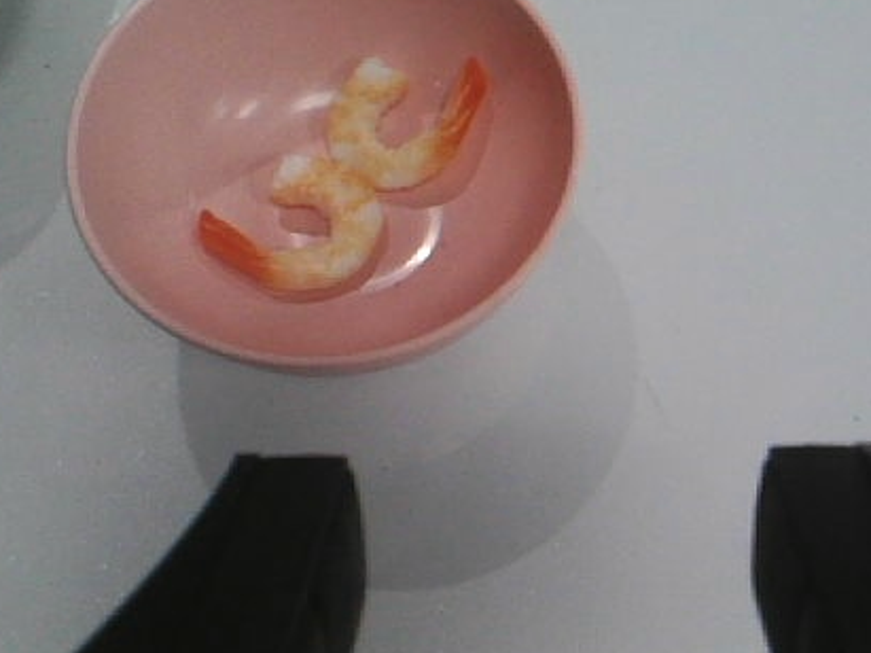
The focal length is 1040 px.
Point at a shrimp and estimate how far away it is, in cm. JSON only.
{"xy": [321, 185], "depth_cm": 31.9}
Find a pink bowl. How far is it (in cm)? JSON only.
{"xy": [212, 81], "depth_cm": 31.2}
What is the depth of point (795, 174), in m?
0.348
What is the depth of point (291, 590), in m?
0.094
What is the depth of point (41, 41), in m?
0.353
